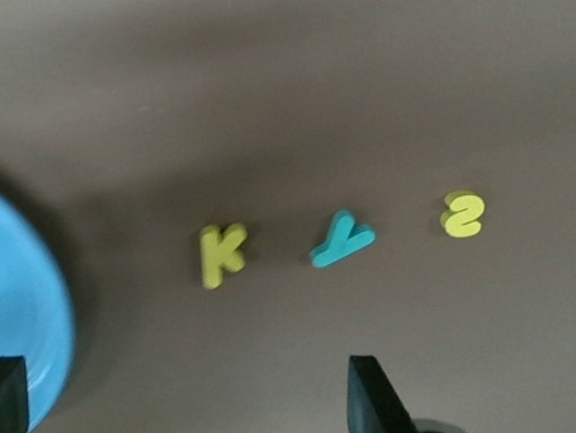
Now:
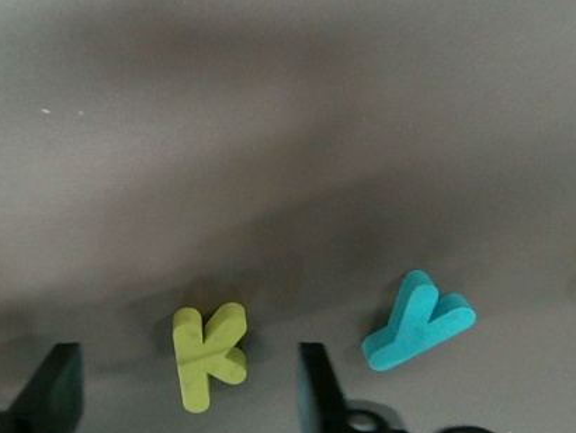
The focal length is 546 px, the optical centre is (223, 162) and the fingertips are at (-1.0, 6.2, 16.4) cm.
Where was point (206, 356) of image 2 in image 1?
[219, 254]
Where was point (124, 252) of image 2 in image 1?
[173, 182]
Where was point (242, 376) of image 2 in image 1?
[241, 266]
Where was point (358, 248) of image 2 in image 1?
[310, 194]
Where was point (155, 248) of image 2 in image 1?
[194, 187]
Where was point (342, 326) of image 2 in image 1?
[299, 240]
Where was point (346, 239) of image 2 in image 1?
[303, 188]
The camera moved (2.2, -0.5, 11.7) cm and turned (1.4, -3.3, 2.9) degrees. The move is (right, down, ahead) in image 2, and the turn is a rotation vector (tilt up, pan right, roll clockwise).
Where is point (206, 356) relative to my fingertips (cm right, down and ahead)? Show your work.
In image 1: (219, 254)
Lens distortion: small
Without the rotation = (219, 254) rotated by (-1.4, 3.3, -2.9) degrees = (256, 267)
Disparity in y = 267 − 356 = -89 px
Pixels from centre = 267 − 162 = 105 px
Depth = (focal length × move down − pixels from centre × move ahead) ÷ disparity = (546 × (-0.5) − 105 × 11.7) ÷ (-89) = (-273 − 1228.5) ÷ (-89) = -1501.5 ÷ (-89) = 16.9 cm
Right of the camera = (x − centre x) × depth ÷ focal length = (206 − 223) × 16.9 ÷ 546 = -0.5 cm
Down from the camera = (y − centre y) × depth ÷ focal length = (356 − 162) × 16.9 ÷ 546 = 6.0 cm
Offset = (right, down, depth) − fingertips = (-0.5, 6.0, 16.9) − (-1.0, 6.2, 16.4) = (0.5, -0.2, 0.5) cm
Would closing now pinch that exact spot? yes
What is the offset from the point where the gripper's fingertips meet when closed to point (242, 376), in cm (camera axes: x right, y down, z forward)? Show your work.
In image 1: (241, 266)
Lens distortion: small
Without the rotation = (241, 266) rotated by (-1.4, 3.3, -2.9) degrees = (278, 278)
Disparity in y = 278 − 376 = -98 px
Pixels from centre = 278 − 162 = 116 px
Depth = (focal length × move down − pixels from centre × move ahead) ÷ disparity = (546 × (-0.5) − 116 × 11.7) ÷ (-98) = (-273 − 1357.2) ÷ (-98) = -1630.2 ÷ (-98) = 16.6 cm
Right of the camera = (x − centre x) × depth ÷ focal length = (242 − 223) × 16.6 ÷ 546 = 0.6 cm
Down from the camera = (y − centre y) × depth ÷ focal length = (376 − 162) × 16.6 ÷ 546 = 6.5 cm
Offset = (right, down, depth) − fingertips = (0.6, 6.5, 16.6) − (-1.0, 6.2, 16.4) = (1.6, 0.3, 0.2) cm
Would closing now pinch that exact spot? yes
